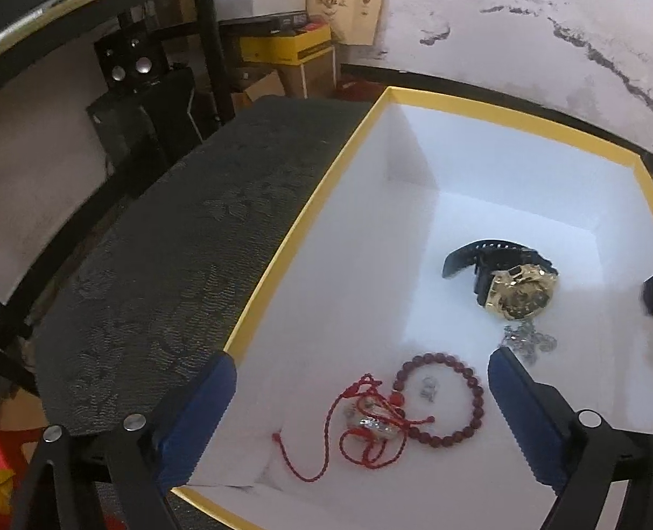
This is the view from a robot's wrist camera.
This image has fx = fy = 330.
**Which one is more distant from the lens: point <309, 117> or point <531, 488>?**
point <309, 117>

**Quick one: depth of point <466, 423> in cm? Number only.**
19

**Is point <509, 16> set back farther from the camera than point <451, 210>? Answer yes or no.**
yes

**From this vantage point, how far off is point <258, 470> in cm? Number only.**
17

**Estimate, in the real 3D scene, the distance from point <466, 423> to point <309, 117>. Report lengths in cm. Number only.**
42

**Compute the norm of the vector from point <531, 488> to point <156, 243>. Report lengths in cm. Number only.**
39

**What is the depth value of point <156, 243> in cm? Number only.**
31

